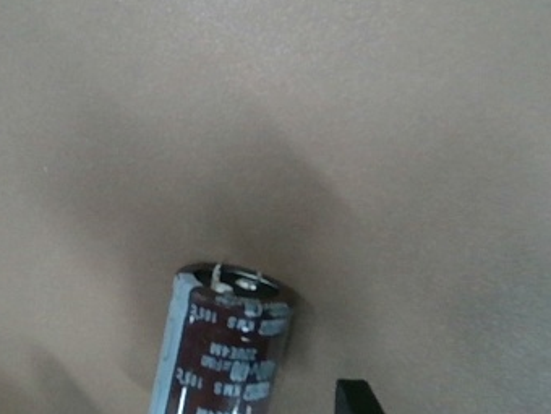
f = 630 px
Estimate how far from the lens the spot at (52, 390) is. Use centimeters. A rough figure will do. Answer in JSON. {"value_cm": 18}
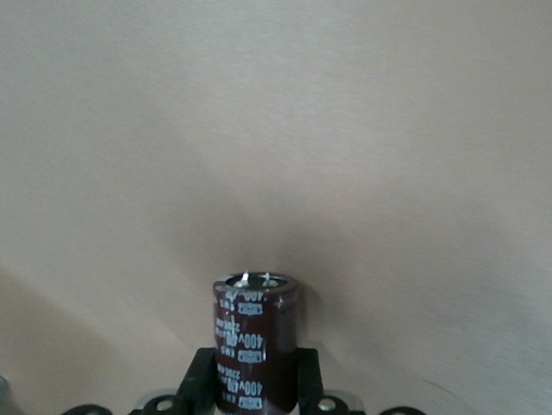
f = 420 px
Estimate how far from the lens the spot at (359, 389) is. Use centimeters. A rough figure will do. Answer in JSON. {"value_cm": 17}
